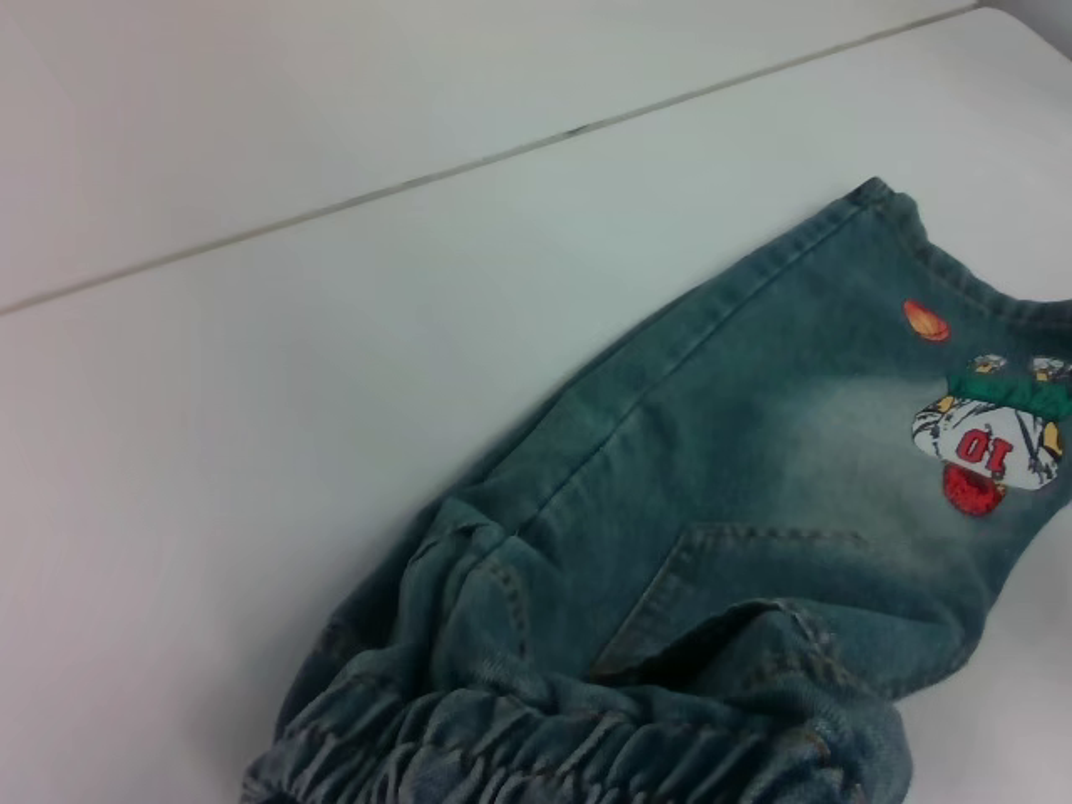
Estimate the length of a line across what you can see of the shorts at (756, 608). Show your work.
Actual span: about 17.6 cm
Edges: (491, 449), (905, 697)
Apparent span = sqrt((905 - 491)^2 + (697 - 449)^2) = 483 px
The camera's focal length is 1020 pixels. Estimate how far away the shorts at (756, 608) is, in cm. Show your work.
Depth = focal length * actual span / apparent span = 1020 * 17.6 / 483 = 37.2 cm
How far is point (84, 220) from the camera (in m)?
0.40
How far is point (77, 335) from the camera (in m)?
0.37
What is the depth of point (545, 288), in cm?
45.9
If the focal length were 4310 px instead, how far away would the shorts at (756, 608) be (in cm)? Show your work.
Depth = focal length * actual span / apparent span = 4310 * 17.6 / 483 = 157.1 cm
